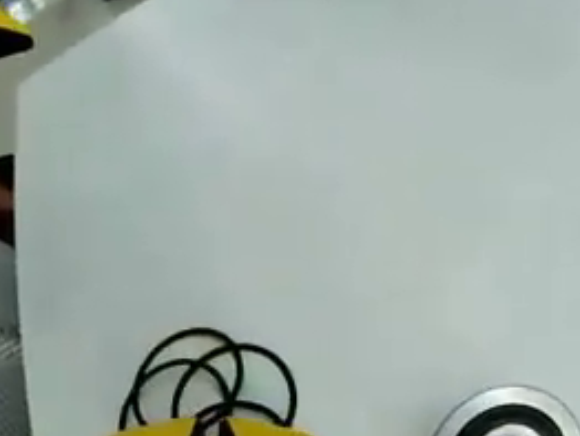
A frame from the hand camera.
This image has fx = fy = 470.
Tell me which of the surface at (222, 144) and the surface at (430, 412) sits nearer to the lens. It looks like the surface at (430, 412) is nearer.
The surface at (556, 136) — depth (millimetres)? That's 173 mm.
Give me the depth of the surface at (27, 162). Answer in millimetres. It's 297 mm away.
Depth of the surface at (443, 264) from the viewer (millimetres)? Depth: 155 mm.
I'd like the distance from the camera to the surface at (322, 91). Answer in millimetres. 239 mm from the camera.
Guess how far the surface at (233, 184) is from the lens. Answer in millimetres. Somewhere near 213 mm.
